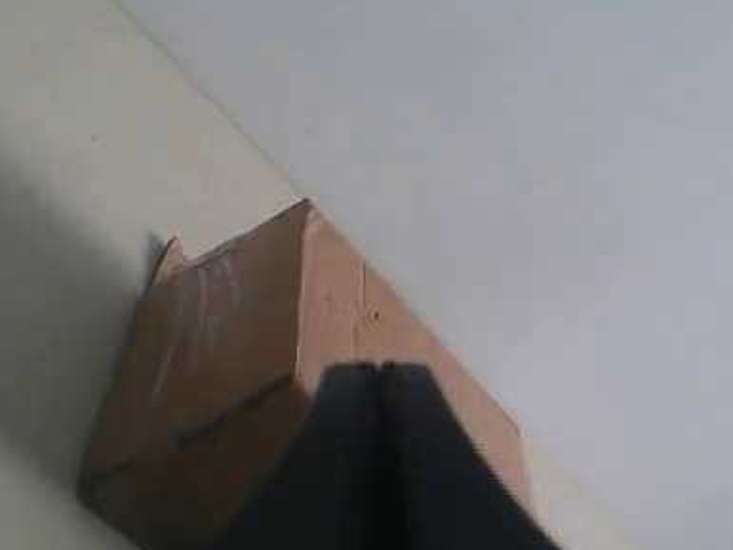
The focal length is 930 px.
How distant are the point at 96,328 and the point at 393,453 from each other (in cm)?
36.8

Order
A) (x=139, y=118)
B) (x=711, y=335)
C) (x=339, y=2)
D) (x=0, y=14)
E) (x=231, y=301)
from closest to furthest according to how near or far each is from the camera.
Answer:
(x=231, y=301) → (x=0, y=14) → (x=139, y=118) → (x=339, y=2) → (x=711, y=335)

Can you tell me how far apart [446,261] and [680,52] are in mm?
248

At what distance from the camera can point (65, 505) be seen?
1.221 ft

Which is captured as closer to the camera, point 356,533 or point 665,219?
point 356,533

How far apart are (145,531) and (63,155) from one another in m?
0.206

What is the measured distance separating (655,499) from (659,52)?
48.4 cm

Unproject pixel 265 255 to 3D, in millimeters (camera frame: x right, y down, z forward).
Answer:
(-46, -9, 429)

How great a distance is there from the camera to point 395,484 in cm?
9.3

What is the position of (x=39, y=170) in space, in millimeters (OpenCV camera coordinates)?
(-162, -52, 466)

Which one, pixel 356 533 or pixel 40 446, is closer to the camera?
pixel 356 533

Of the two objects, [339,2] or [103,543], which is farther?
[339,2]

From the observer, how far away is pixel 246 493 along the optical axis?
375 millimetres

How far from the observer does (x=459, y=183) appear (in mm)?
733

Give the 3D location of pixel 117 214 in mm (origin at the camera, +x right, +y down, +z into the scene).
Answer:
(-133, -33, 503)

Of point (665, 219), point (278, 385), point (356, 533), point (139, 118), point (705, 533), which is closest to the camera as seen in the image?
point (356, 533)

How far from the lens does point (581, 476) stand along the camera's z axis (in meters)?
0.932

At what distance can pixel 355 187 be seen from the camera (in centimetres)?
73.5

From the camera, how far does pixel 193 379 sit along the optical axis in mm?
384

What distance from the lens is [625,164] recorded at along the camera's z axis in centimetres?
72.0

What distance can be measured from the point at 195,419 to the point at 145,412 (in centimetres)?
3.6

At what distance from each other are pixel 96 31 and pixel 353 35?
0.176m

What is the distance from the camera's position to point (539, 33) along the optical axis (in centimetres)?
65.4
